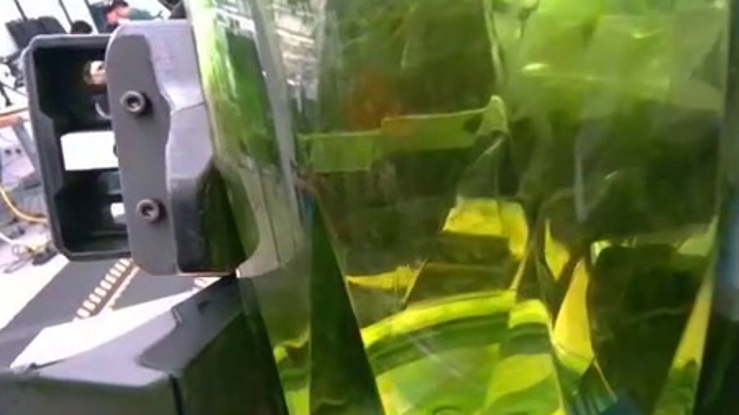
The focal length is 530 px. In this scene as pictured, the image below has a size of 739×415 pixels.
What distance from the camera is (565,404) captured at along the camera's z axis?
0.076 meters

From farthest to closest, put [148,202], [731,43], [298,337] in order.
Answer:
1. [148,202]
2. [298,337]
3. [731,43]

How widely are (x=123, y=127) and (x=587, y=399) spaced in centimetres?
11.1

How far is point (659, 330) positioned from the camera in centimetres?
7.1

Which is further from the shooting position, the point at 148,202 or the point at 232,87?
the point at 148,202

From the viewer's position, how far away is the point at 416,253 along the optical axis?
7.2cm

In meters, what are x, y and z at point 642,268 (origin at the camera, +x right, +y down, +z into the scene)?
(0.037, 0.008, 0.069)

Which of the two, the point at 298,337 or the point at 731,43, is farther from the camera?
the point at 298,337

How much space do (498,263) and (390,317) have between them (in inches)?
0.67

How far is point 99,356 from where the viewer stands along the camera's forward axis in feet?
0.221

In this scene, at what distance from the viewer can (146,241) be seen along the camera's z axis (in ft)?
0.428

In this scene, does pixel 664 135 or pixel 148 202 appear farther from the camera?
pixel 148 202

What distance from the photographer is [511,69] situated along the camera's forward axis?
0.208 ft

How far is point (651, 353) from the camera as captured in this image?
0.236 ft

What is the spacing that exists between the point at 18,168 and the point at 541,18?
17.067 ft

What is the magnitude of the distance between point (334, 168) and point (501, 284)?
0.028m

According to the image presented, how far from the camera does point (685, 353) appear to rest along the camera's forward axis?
0.071 m

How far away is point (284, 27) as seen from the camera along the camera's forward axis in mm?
65

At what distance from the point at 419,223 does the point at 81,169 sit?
110mm

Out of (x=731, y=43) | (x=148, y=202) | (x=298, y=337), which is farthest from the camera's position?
(x=148, y=202)

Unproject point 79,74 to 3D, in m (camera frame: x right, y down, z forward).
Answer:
(-0.074, -0.034, 0.140)

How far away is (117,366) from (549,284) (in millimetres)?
54

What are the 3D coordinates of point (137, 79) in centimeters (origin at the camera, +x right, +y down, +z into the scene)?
(-5.2, -2.9, 12.3)
